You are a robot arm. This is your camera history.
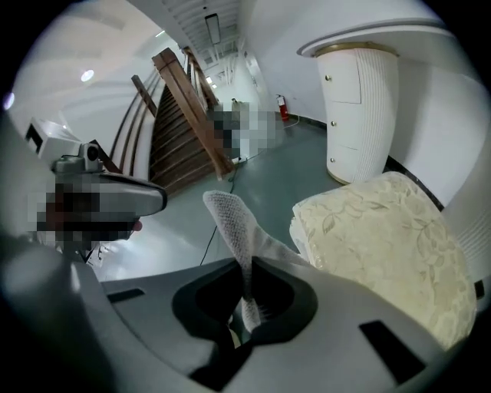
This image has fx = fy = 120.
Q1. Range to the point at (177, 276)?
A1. 6.2 cm.

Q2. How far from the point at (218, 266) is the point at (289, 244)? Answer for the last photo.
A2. 55.7 cm.

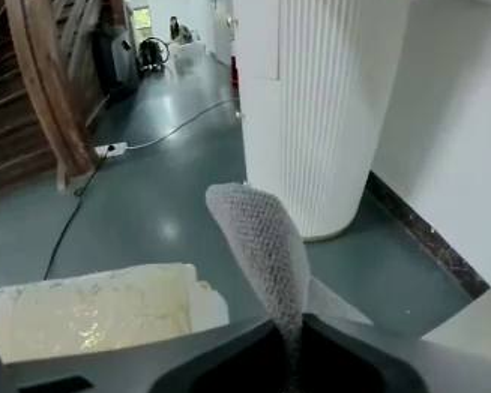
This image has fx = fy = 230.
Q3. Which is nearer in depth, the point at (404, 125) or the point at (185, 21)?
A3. The point at (404, 125).

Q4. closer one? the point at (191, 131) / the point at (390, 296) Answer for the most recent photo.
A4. The point at (390, 296).

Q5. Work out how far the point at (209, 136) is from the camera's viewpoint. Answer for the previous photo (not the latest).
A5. 96.8 cm.

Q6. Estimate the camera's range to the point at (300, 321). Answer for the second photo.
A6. 9.0 cm.

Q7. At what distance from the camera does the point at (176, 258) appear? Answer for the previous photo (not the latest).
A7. 75.4 cm.

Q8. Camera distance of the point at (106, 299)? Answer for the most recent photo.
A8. 16.0 cm.

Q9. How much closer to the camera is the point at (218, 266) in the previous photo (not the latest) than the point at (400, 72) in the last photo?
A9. 48.8 cm.

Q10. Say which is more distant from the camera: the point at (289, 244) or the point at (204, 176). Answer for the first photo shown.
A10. The point at (204, 176).

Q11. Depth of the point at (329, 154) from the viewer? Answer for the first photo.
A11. 63.5 cm.

